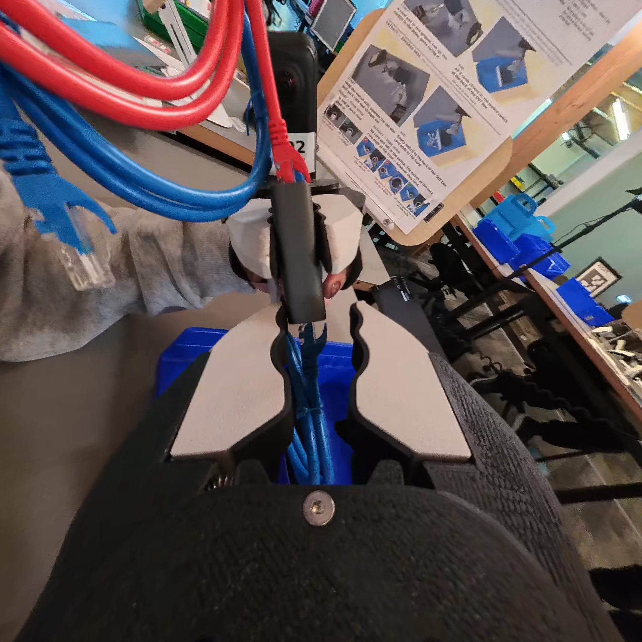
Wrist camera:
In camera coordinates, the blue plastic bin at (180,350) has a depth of 10 in.
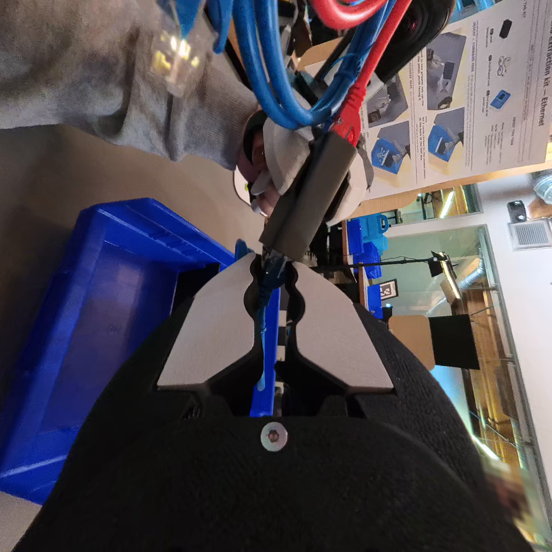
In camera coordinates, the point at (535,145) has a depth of 17 in.
